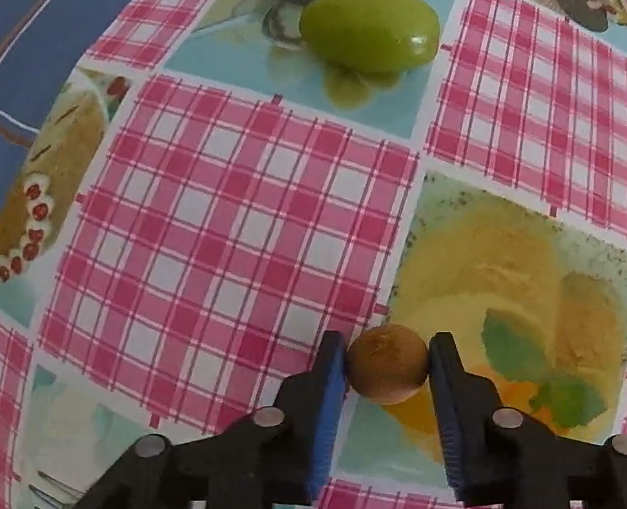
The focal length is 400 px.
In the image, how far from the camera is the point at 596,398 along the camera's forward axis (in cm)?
12.6

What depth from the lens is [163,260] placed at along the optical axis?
138 millimetres

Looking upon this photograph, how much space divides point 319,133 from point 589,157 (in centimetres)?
12.6

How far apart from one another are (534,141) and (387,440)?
0.454ft

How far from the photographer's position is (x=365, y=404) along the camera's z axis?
0.128m

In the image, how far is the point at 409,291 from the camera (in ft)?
0.448

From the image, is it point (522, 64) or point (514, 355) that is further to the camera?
point (522, 64)

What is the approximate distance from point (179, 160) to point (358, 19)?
8.7cm

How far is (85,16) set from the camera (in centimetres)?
16.6

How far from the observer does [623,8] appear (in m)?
0.178

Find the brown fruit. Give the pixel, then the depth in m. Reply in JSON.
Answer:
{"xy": [388, 365], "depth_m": 0.110}

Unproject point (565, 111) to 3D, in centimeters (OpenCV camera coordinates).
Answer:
(11.9, -6.9, 15.4)

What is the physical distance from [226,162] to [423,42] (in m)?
0.089

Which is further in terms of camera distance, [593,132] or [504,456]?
[593,132]

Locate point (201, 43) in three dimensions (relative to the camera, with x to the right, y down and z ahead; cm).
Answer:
(-5.5, -9.4, 15.9)

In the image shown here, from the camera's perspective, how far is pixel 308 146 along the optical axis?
14.7cm

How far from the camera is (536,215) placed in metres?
0.143

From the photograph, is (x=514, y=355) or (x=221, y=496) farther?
(x=514, y=355)
